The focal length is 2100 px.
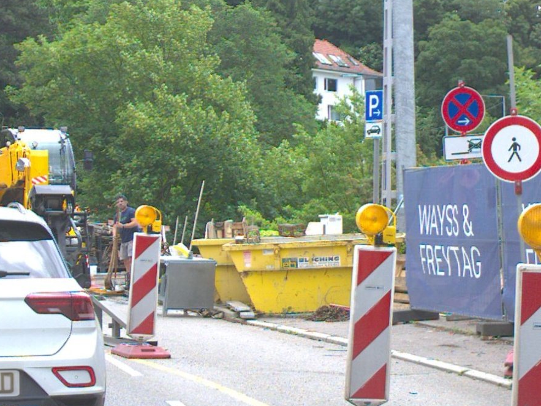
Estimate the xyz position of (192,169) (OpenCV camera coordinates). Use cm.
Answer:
(-282, -120, 7590)

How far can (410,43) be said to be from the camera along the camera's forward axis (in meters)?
33.5

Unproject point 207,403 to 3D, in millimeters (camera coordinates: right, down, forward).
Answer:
(-497, 1573, 16595)

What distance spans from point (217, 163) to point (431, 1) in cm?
3861

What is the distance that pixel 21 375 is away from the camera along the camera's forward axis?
10736 millimetres

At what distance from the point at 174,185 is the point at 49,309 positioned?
60.3 m

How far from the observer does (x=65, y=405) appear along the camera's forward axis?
10.8 m

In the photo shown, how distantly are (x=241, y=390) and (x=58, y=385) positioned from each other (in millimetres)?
6929

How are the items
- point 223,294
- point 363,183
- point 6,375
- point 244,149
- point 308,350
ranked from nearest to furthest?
point 6,375 → point 308,350 → point 223,294 → point 363,183 → point 244,149

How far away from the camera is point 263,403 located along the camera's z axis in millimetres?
16489

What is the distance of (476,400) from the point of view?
1711cm

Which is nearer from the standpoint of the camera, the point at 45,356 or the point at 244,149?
the point at 45,356

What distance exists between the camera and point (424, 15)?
33549mm

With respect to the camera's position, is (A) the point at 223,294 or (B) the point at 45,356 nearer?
(B) the point at 45,356

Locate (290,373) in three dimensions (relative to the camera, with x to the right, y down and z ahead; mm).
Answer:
(184, 1582, 19698)

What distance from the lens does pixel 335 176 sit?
62028mm

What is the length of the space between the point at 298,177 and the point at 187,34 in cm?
649

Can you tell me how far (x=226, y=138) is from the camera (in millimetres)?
71584

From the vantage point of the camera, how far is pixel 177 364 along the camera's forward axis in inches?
798

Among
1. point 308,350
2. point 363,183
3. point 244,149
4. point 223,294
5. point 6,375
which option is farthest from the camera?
point 244,149

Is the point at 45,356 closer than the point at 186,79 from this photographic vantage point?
Yes

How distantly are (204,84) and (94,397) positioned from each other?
64325mm

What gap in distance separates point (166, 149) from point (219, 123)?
2.02 metres
